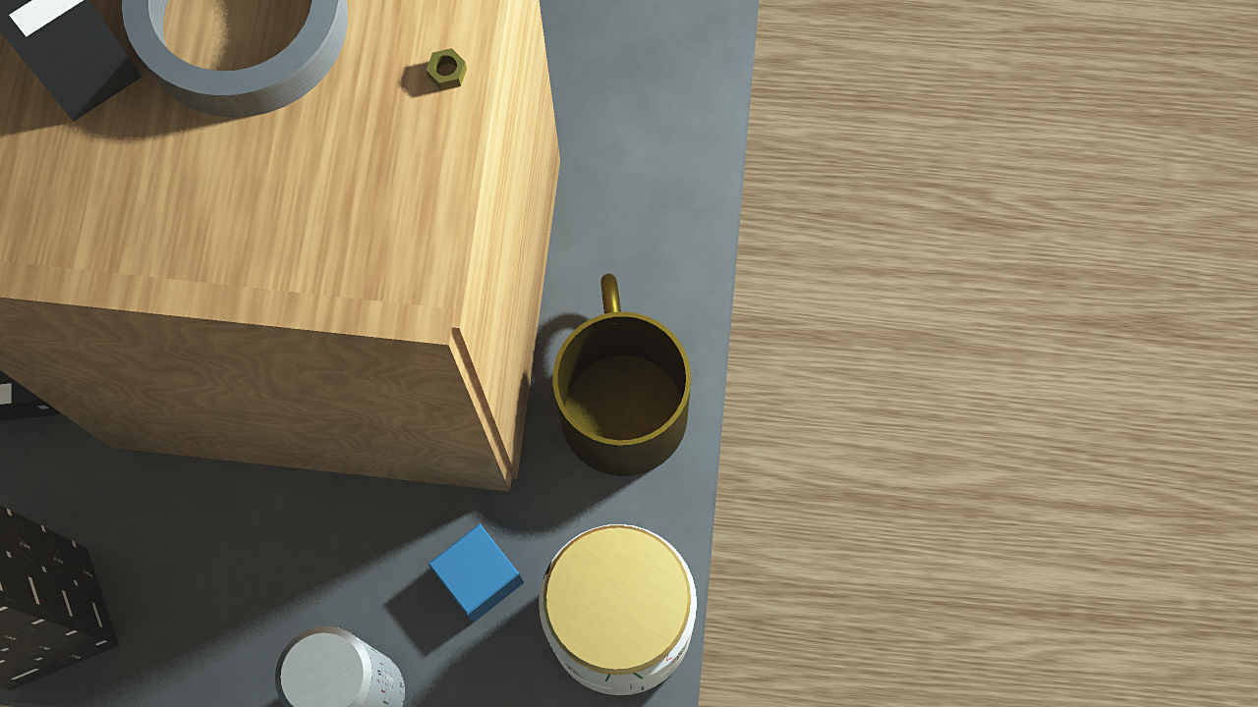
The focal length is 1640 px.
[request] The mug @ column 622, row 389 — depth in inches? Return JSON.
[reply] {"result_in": 42.0}
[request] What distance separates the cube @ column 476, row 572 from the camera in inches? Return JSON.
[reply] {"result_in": 39.3}
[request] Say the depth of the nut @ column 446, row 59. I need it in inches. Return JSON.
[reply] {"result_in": 30.2}
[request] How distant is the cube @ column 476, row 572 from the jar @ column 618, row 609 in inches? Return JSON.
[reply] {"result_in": 4.9}
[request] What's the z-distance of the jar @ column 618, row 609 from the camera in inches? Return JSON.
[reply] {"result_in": 35.9}
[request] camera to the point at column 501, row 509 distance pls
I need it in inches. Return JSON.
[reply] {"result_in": 41.3}
